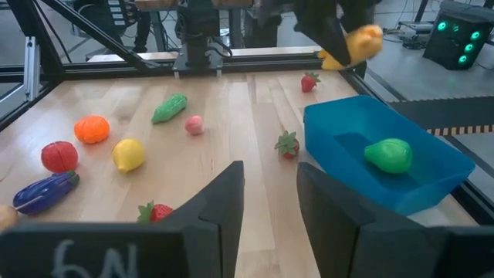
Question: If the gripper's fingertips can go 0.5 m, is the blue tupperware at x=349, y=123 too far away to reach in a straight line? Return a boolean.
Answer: false

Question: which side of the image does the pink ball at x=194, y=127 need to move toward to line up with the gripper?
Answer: right

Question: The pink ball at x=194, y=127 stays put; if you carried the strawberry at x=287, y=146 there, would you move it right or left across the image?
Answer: left

